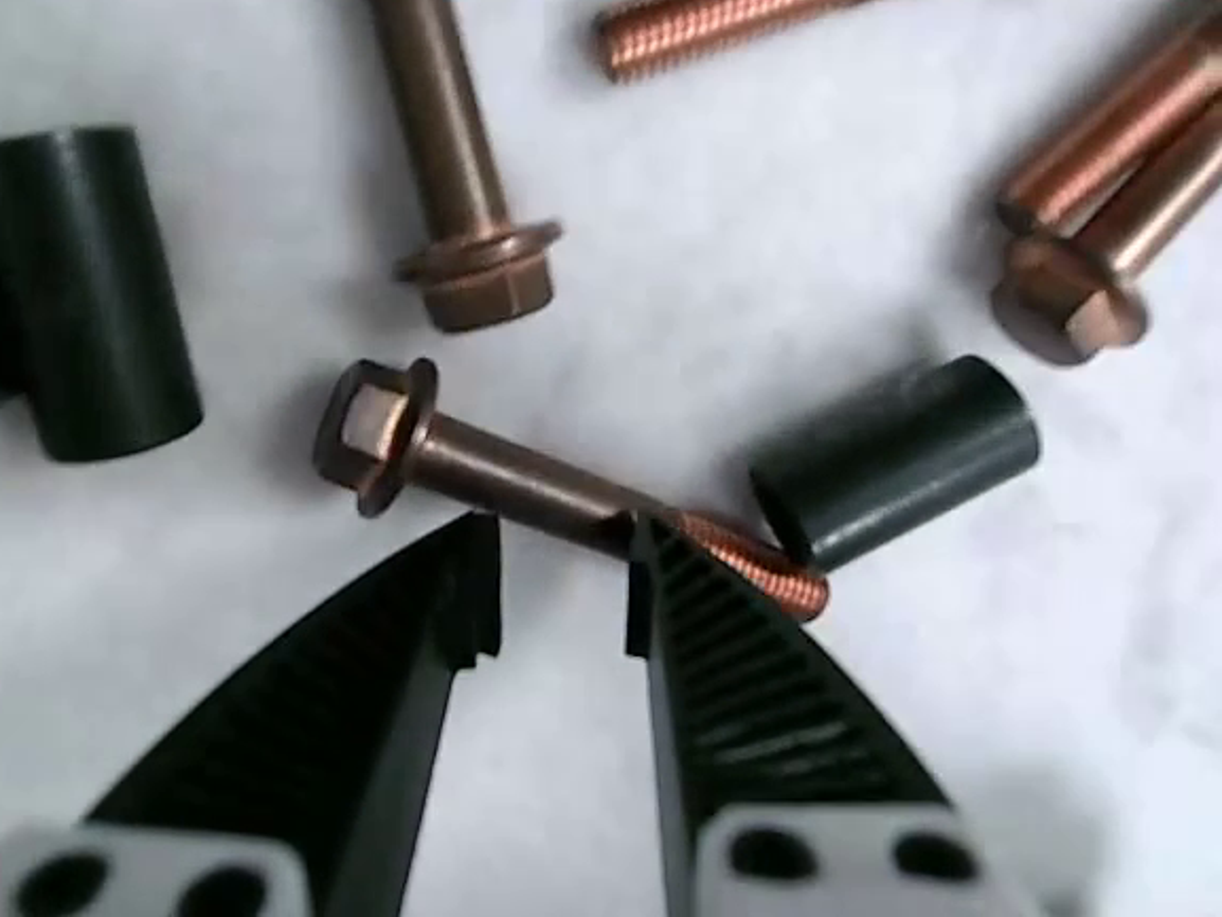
Is the black sleeve more than 2.9 centimeters in width?
no

Longest side of the black sleeve — how long? Give it in cm.
4 centimeters

I need the actual distance from the bolt at pixel (505, 469) to the black sleeve at pixel (894, 456), not the on-screen one. Give it in cm.
5 centimeters

How far back from the lens is the bolt? Give it in cm.
12 centimeters

